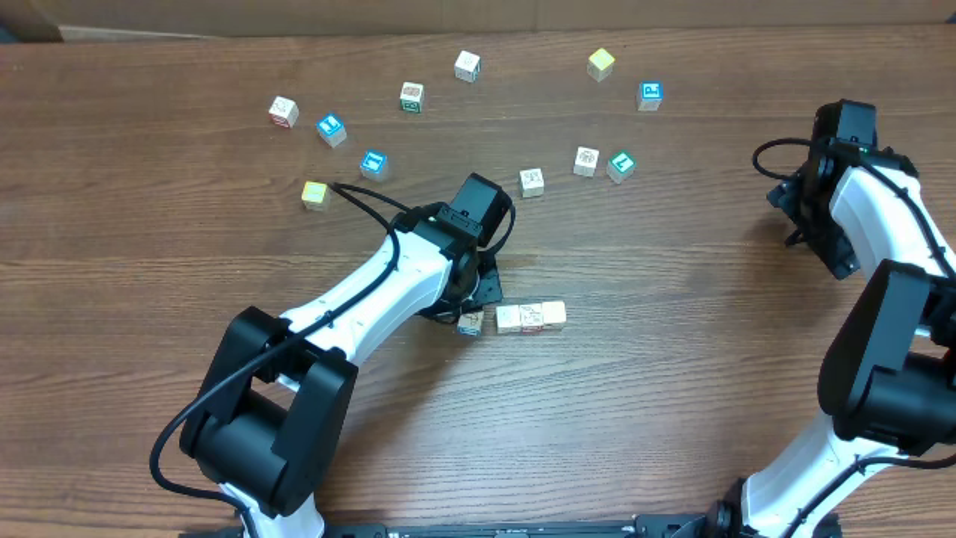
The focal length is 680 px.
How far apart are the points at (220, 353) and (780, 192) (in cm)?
71.5
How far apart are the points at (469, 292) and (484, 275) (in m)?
0.05
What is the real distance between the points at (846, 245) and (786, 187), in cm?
10.6
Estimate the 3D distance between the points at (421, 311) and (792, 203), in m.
0.47
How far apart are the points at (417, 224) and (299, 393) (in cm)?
22.3
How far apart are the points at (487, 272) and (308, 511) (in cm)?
32.8
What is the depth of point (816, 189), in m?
0.69
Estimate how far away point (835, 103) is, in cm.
74.3
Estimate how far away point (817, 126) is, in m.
0.76
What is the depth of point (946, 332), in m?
0.52
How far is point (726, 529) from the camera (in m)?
0.70
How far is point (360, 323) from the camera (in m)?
0.50
